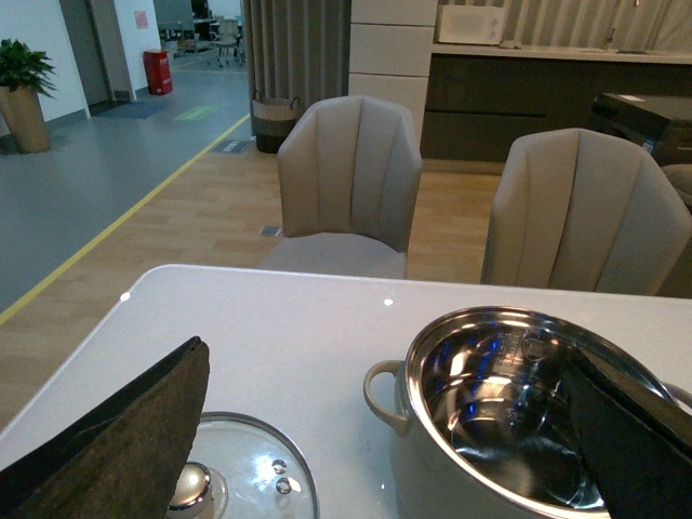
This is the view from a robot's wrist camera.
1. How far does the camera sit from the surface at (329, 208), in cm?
Estimated at 158.5 cm.
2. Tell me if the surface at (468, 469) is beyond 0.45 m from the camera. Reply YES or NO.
NO
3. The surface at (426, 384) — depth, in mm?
Roughly 431 mm from the viewpoint.
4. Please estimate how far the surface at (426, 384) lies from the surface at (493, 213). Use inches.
30.9 in
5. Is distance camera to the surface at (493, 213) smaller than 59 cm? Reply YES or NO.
NO
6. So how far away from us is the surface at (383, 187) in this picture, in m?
I'd estimate 1.491 m.
